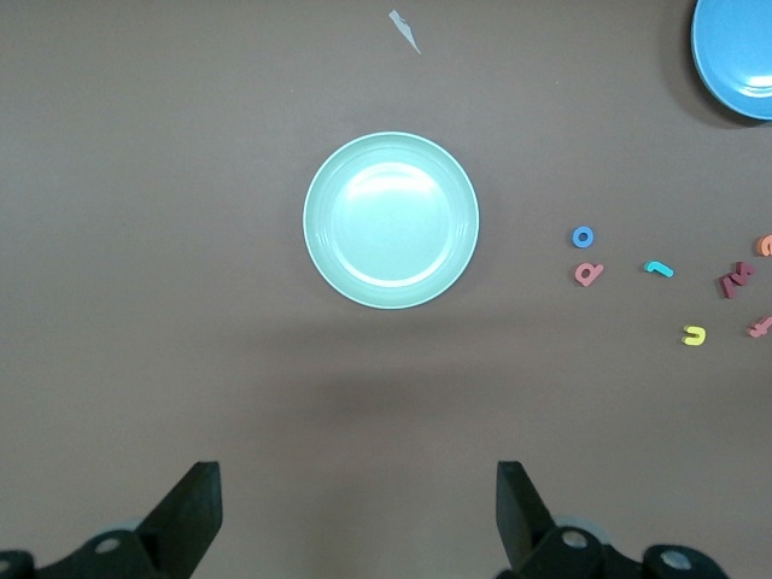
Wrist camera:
viewer distance to the blue plate @ (390,214): 55 cm.
object width the blue plate @ (390,214): 20 cm.
direct distance the white scrap @ (401,23)–the blue plate @ (390,214): 21 cm.
